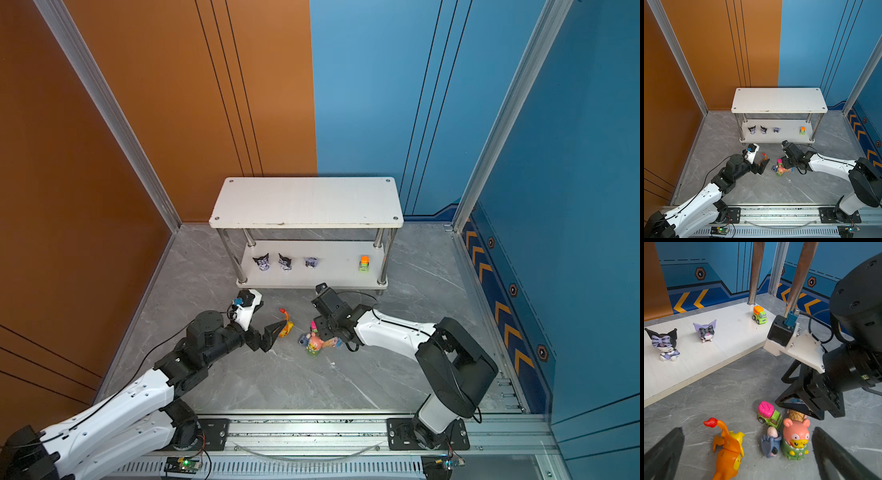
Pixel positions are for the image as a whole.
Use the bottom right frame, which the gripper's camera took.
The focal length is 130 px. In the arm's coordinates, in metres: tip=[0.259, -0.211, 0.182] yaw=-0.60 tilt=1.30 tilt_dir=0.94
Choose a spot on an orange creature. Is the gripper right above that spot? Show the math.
Orange creature: at (728, 448)
Going straight down, the gripper lands at: (734, 475)
Gap right in the image ≈ -0.013 m
Gap up in the image ≈ 0.029 m
Image right, in the arm's axes = (cos(yaw), sin(yaw)) = (cos(-0.60), sin(-0.60)) = (0.825, -0.565)
Image up, in the arm's axes = (-sin(yaw), cos(yaw)) = (0.565, 0.825)
Move = gap right × image right + gap up × image up = -0.013 × (0.825, -0.565) + 0.029 × (0.565, 0.825) = (0.006, 0.031) m
Target = tip + move = (0.259, -0.211) + (0.006, 0.031) = (0.265, -0.180) m
Distance to move = √(0.006² + 0.031²) = 0.032 m
Lined up (within 0.02 m)? 0.032 ≥ 0.02, so no
